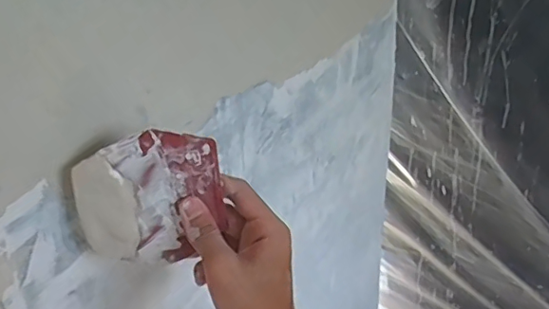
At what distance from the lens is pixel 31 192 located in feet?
1.120

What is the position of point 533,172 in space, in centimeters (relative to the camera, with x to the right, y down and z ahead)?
(44.8, 3.2, 91.5)

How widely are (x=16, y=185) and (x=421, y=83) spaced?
74.2cm

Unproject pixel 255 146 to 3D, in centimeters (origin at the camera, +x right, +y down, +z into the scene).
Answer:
(-2.0, -0.8, 53.1)

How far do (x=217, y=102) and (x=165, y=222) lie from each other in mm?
138

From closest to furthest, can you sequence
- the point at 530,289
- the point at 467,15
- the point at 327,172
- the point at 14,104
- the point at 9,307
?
the point at 14,104 → the point at 9,307 → the point at 327,172 → the point at 467,15 → the point at 530,289

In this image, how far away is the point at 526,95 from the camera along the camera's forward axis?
2.713ft

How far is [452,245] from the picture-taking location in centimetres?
119.8

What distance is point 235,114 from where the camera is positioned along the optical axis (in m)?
0.487

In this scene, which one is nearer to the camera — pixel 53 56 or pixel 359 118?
pixel 53 56

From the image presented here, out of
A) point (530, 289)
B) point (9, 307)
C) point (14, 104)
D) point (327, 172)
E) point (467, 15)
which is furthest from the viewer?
point (530, 289)

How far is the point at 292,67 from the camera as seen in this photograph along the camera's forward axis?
543 millimetres

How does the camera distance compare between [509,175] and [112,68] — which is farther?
[509,175]

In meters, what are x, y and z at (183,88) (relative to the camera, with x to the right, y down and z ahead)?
(-0.073, -0.053, 0.426)

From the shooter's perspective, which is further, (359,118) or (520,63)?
(520,63)

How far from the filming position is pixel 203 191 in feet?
1.203

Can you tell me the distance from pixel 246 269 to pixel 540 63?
0.642 meters

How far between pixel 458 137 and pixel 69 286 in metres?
0.762

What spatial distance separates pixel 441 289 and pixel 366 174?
2.333ft

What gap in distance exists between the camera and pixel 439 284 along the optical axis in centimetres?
133.8

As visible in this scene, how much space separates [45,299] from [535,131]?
0.770 meters

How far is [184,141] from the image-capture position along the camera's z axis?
0.351 m

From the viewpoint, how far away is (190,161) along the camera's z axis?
35.7cm
